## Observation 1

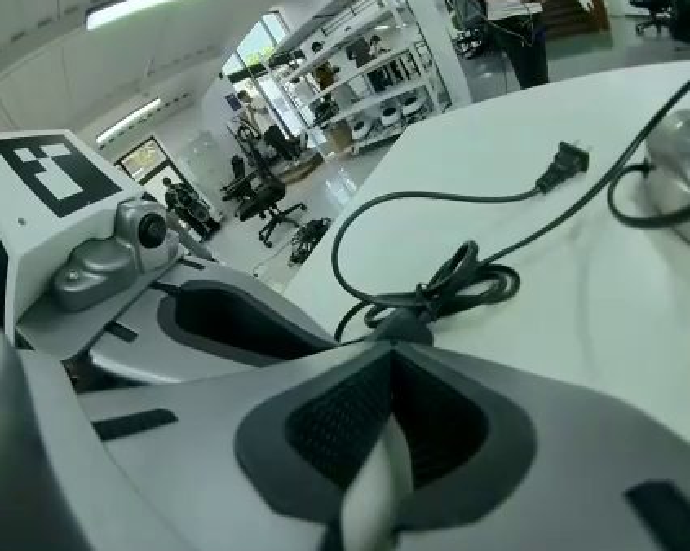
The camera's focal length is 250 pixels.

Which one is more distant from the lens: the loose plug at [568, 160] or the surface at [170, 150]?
surface at [170, 150]
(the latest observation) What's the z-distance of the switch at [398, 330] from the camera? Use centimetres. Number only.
12.5
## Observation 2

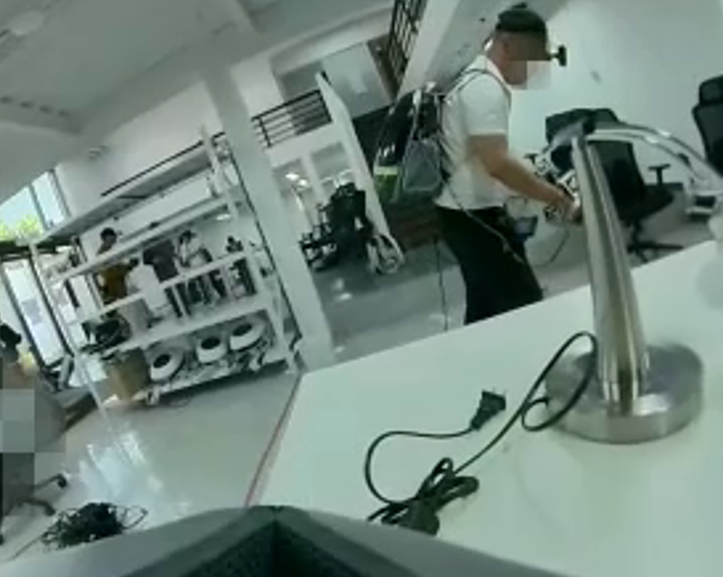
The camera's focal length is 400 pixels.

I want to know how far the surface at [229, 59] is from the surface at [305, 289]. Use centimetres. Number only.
202.6
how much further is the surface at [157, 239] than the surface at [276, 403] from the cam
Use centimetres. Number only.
59.6
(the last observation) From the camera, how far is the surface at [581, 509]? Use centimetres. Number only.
25.1
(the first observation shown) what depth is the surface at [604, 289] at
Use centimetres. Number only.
8.0
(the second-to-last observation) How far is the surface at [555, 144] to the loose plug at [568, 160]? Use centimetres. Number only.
5.3
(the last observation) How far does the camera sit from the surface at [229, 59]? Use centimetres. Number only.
293.4
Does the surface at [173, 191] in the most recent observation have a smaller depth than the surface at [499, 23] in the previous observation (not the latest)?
no
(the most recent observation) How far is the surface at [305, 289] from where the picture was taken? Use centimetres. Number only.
330.2
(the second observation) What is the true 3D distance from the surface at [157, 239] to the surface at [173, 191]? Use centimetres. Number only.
46.0
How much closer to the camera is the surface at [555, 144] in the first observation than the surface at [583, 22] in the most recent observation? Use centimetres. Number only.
321.1
